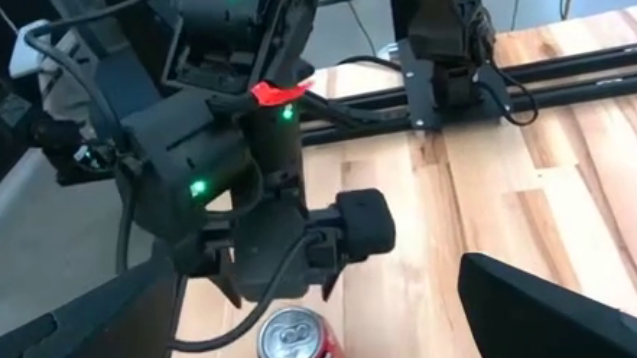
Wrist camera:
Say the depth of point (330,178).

63.6 cm

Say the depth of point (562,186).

54.9 cm

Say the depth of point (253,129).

29.3 cm

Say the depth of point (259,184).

31.1 cm

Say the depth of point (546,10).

217.8 cm

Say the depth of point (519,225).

52.8 cm

